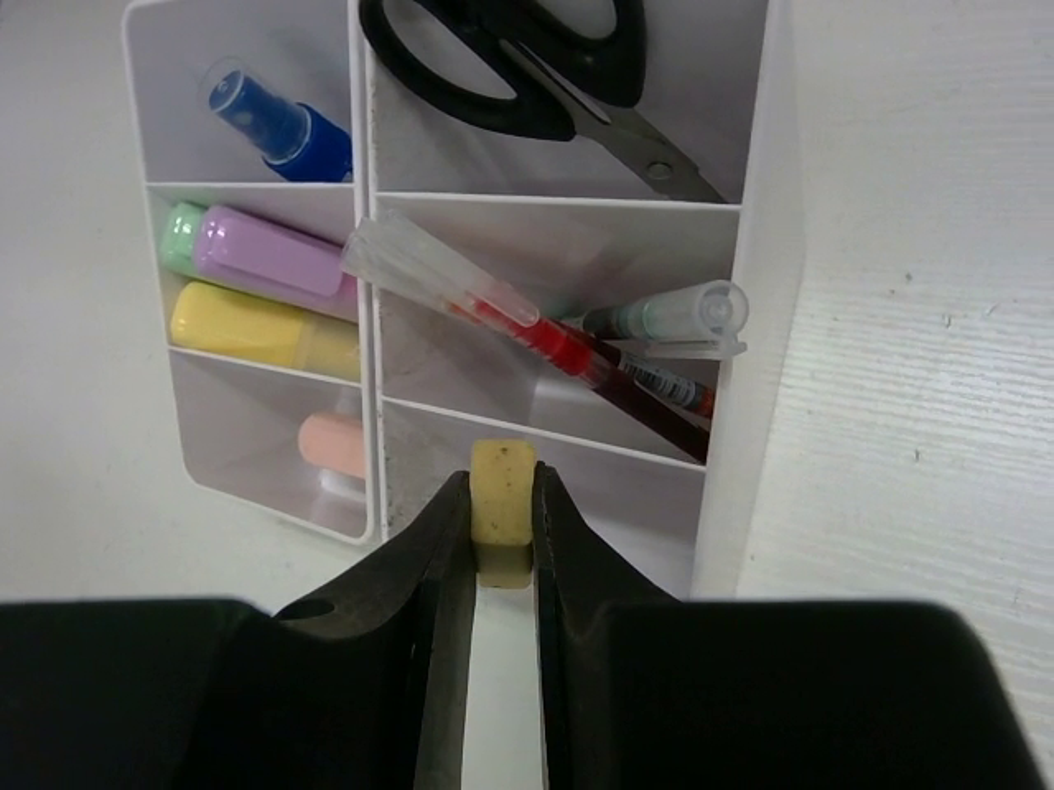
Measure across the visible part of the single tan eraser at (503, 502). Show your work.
Physical size ~ 3.0 cm
Edges: (503, 440), (503, 588)
Apparent size = 588 - 440 = 148 px
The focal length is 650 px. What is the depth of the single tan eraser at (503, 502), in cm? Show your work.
Depth = focal length * physical size / apparent size = 650 * 3.0 / 148 = 13.2 cm
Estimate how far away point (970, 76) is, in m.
0.214
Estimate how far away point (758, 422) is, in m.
0.185
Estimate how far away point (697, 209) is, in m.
0.127
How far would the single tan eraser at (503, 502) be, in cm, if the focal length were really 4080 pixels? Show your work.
Depth = focal length * physical size / apparent size = 4080 * 3.0 / 148 = 82.7 cm
